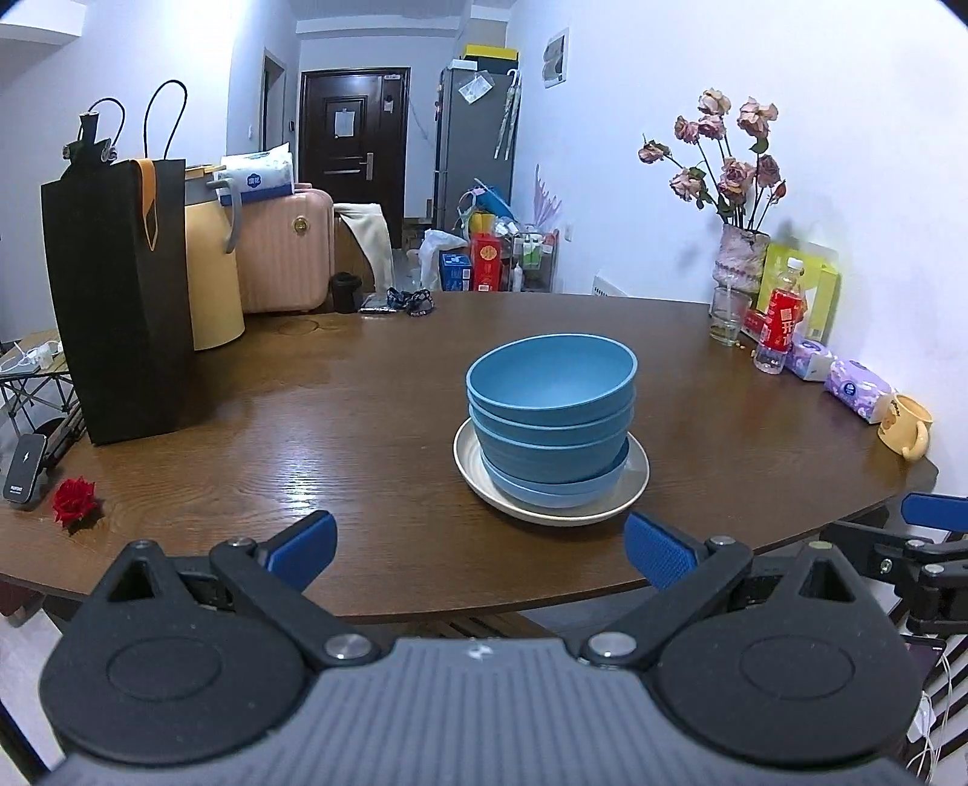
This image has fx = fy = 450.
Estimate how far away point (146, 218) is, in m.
0.377
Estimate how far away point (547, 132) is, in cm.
237.6
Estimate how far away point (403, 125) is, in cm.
430.3
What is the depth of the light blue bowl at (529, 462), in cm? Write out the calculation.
Actual size ≈ 11.5 cm
Edge pixels: (481, 445), (613, 461)
Apparent size = √((613 - 481)² + (461 - 445)²) = 133 px
Depth = focal length · actual size / apparent size = 450 · 11.5 / 133 = 38.9 cm
